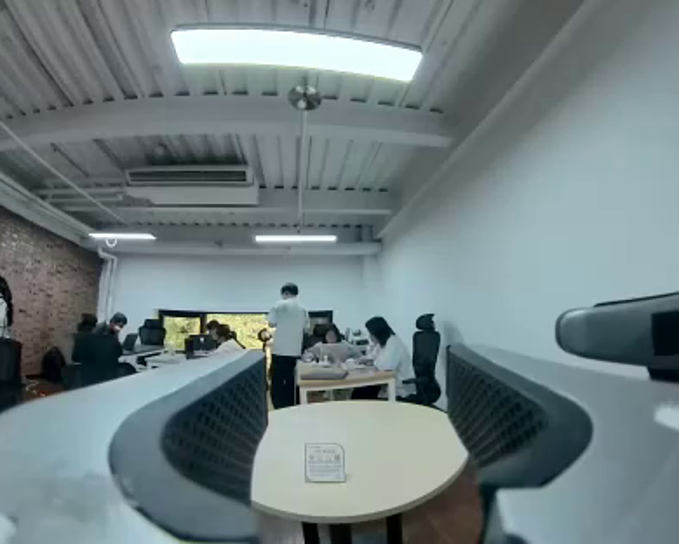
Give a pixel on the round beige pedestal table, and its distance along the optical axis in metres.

389,452, 0.87m

